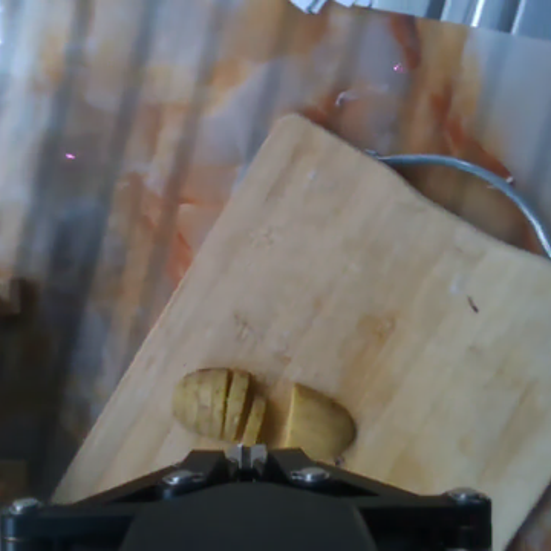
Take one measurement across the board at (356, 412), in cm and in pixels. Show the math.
Physical span ≈ 23.2 cm
Edges: (170, 301), (526, 514)
Span in the image = √((526 − 170)² + (514 − 301)²) = 415 px
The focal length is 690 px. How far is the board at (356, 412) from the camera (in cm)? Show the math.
Depth = focal length × physical span ÷ span in the image = 690 × 23.2 ÷ 415 = 38.6 cm
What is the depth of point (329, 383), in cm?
39.0
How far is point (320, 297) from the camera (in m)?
0.386
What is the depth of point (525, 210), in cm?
38.9
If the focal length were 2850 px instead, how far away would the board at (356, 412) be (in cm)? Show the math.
Depth = focal length × physical span ÷ span in the image = 2850 × 23.2 ÷ 415 = 159.3 cm
